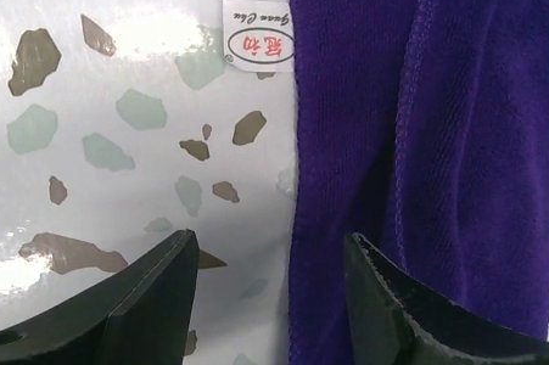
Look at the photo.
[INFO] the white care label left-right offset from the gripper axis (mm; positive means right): -4
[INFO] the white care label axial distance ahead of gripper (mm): 60
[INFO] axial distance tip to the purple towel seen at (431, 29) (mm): 56
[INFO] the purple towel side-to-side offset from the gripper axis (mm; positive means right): 53
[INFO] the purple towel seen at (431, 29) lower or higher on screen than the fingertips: higher
